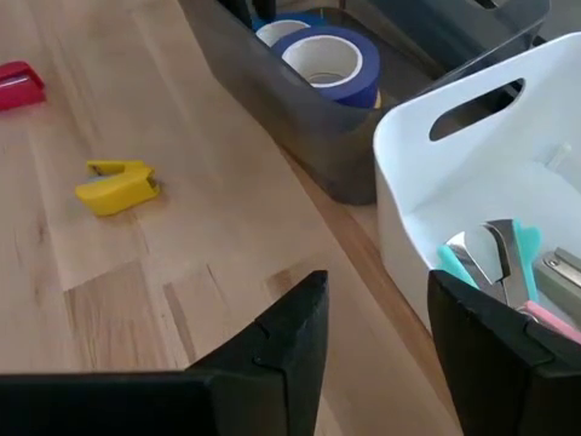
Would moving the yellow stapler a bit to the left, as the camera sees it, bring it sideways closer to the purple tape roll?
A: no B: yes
A: no

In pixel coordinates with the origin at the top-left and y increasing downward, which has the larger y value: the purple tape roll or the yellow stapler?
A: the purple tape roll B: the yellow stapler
B: the yellow stapler

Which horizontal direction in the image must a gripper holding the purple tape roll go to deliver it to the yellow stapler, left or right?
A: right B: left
B: left

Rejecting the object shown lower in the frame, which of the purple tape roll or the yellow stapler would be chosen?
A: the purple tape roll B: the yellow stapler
A: the purple tape roll

